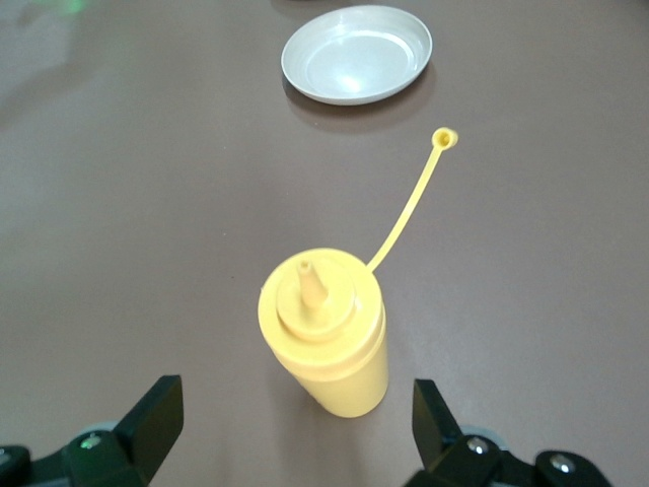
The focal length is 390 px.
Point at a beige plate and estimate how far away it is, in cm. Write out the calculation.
Location: (356, 52)
Edges: (281, 55), (430, 55)
Apparent size = 430 - 281 = 149 px
True size ≈ 20.0 cm
Depth = focal length × true size / apparent size = 390 × 20.0 / 149 = 52.3 cm
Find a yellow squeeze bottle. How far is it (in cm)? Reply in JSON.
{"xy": [328, 330], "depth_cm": 17.3}
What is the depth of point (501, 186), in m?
0.398
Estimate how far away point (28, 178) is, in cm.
52.0
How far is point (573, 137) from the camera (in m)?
0.415
